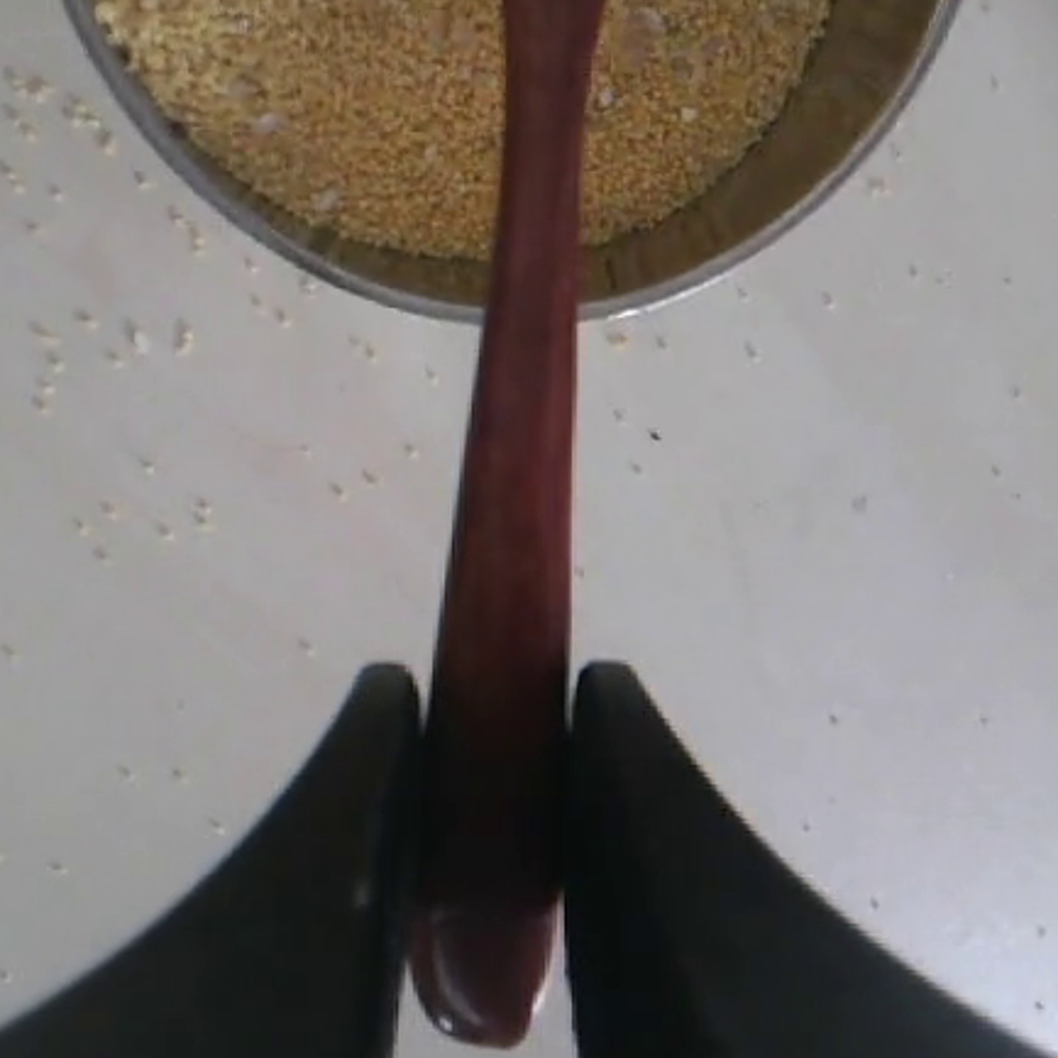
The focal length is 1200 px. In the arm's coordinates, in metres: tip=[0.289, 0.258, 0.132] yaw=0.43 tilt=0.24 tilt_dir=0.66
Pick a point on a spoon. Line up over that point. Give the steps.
Spoon: at (482, 946)
Going straight down, the gripper lands at: (496, 752)
Gap right in the picture ~ -0.006 m
Gap up in the picture ~ -0.007 m
Picture right, in the arm's axes = (cos(yaw), sin(yaw)) = (cos(0.43), sin(0.43)) = (0.909, 0.417)
Picture up, in the arm's axes = (-sin(yaw), cos(yaw)) = (-0.417, 0.909)
Move = gap right * picture right + gap up * picture up = -0.006 * (0.909, 0.417) + (-0.007) * (-0.417, 0.909) = (-0.003, -0.009) m
Target = tip + move = (0.289, 0.258) + (-0.003, -0.009) = (0.286, 0.249) m
Distance to move = sqrt((-0.003)**2 + (-0.009)**2) = 0.009 m
Lined up before the move (within 0.02 m)? 0.009 < 0.02, so yes
